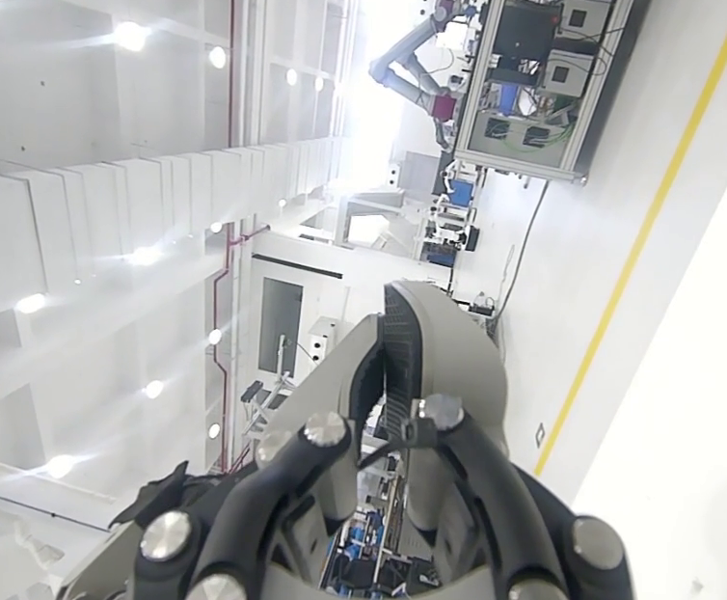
Query: I'd like to know the distance between point (x=239, y=56) and point (x=561, y=177). Use meters. Round it.
Result: roughly 6.3 m
Query: What's the camera depth reading for point (x=561, y=177) in meters? Round it.
Result: roughly 2.9 m
Query: How far back from the lens is point (x=294, y=86) in meters? Round it.
Result: roughly 8.5 m
Query: closest to cam between point (x=313, y=81) and point (x=525, y=118)?
Result: point (x=525, y=118)
Query: Give me the depth of point (x=500, y=131). Use meters. Round it.
Result: roughly 3.0 m
